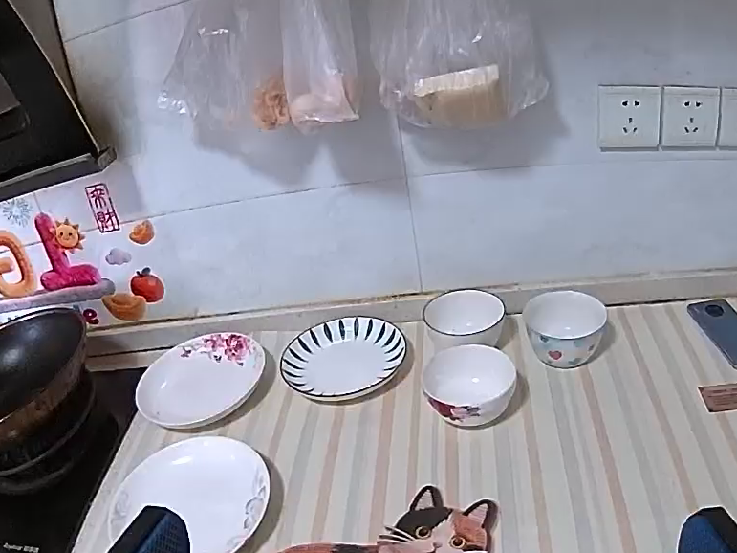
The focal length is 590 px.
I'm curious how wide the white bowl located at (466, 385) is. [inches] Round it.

4 in.

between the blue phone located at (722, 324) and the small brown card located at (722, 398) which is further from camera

The blue phone.

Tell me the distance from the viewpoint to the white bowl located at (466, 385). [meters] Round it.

0.71 m.

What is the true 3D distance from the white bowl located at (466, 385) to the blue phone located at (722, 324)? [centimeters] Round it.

38 cm.

